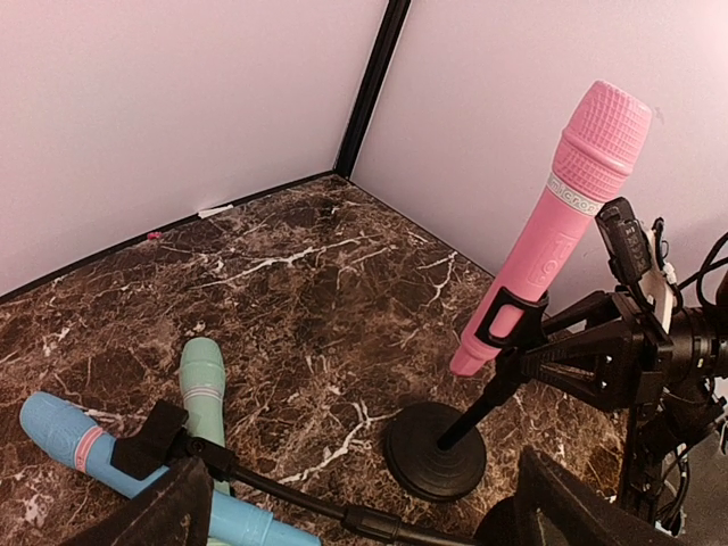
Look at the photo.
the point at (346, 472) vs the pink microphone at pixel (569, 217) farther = the point at (346, 472)
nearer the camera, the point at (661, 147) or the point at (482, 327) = the point at (482, 327)
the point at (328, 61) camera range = 60.9 centimeters
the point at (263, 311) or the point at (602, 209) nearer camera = the point at (602, 209)
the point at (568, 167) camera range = 18.9 centimeters
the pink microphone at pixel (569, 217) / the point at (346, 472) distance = 28.7 centimeters
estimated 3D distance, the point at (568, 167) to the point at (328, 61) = 54.7 centimeters
